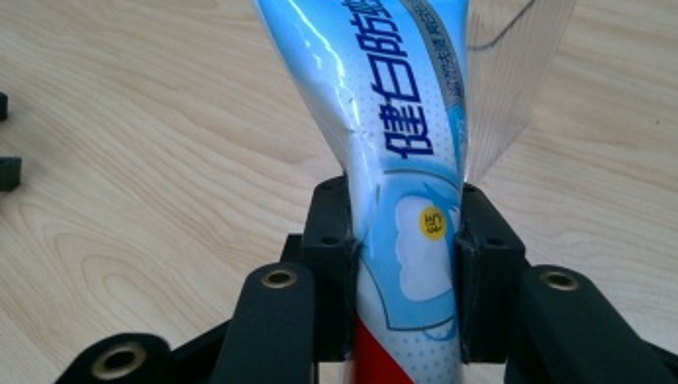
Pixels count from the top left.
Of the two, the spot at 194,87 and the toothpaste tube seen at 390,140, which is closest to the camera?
the toothpaste tube seen at 390,140
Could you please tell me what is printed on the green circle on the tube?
The circle is actually yellow, with a dark Chinese character.
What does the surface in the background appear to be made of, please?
Light wood, or a wood-effect laminate.
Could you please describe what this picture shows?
A black two-jawed gripper is holding a blue and white toothpaste tube with Chinese writing above a light wood-grain surface.
